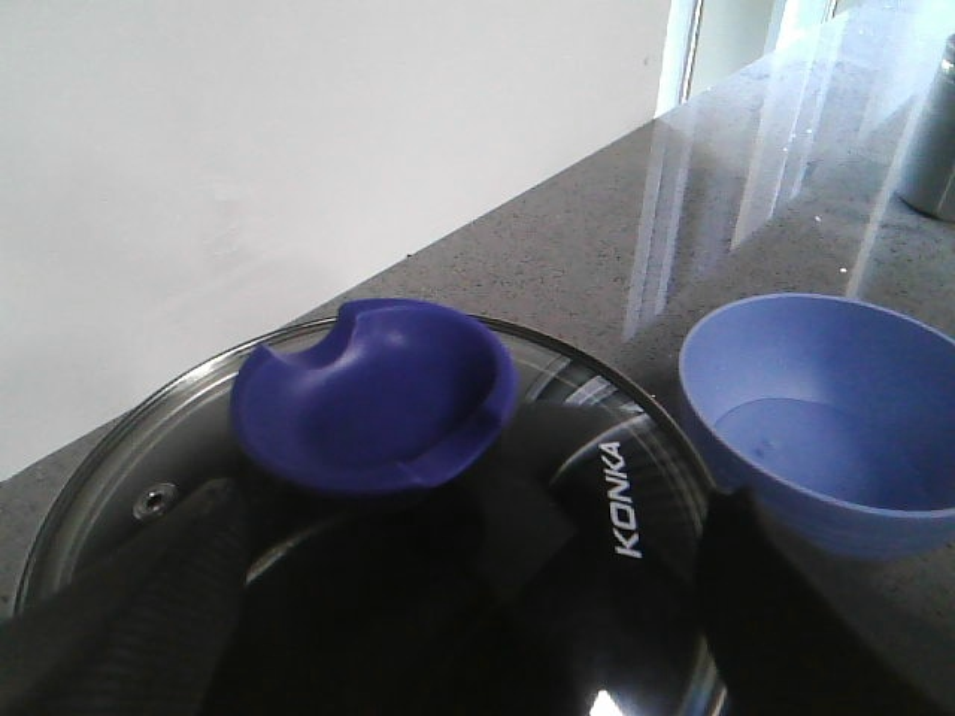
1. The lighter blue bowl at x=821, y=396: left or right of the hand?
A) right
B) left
A)
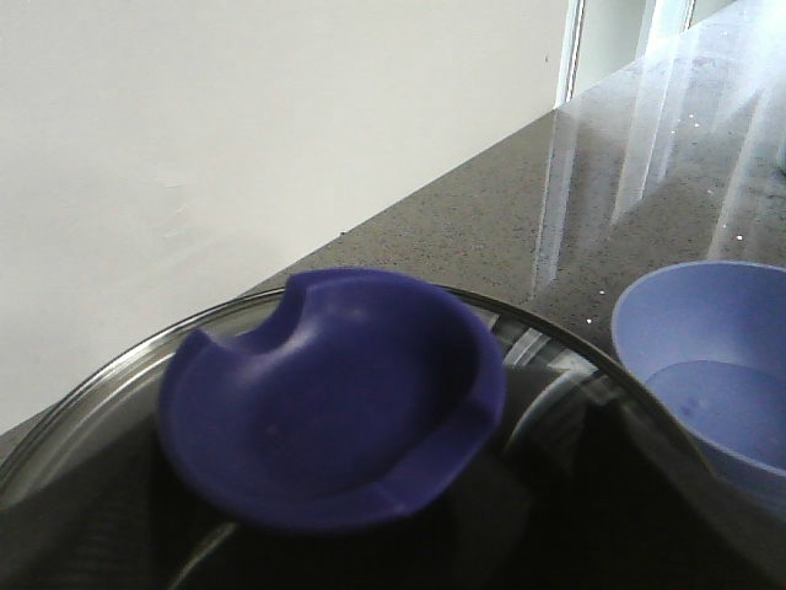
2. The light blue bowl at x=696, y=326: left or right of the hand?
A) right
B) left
A)
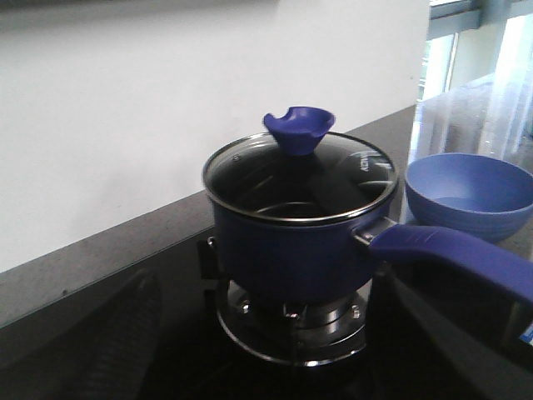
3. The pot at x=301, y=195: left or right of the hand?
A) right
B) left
A)
